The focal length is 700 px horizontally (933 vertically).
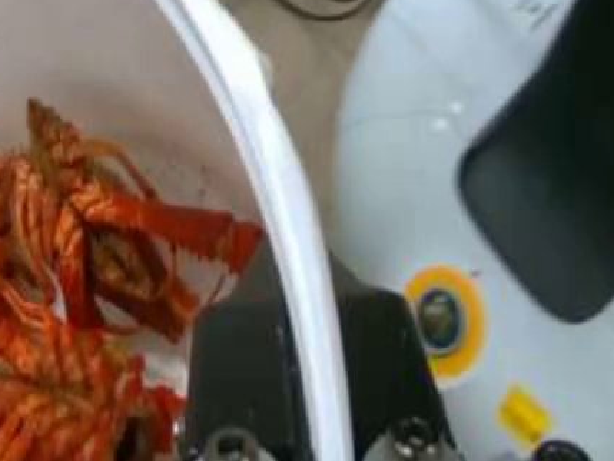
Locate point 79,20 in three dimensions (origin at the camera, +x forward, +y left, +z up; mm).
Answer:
(178, 60, 41)

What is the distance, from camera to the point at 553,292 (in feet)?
2.147

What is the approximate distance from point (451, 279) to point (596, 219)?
0.131 metres

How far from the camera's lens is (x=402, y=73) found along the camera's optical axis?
765 millimetres

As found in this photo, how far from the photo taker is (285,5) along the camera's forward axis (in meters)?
1.157

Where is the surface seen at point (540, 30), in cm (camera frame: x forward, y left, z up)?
(72.9, -22.8, 15.0)

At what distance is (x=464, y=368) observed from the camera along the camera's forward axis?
2.164ft

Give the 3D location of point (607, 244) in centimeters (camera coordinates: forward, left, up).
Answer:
(65.0, -26.0, -0.9)

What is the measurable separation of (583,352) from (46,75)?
55.1 cm

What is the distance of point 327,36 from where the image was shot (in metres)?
1.114

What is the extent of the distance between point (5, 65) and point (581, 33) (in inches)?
22.06

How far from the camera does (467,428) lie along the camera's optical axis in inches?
25.79

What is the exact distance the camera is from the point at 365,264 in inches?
28.87

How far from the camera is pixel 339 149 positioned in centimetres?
79.1

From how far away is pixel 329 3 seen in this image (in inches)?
44.59
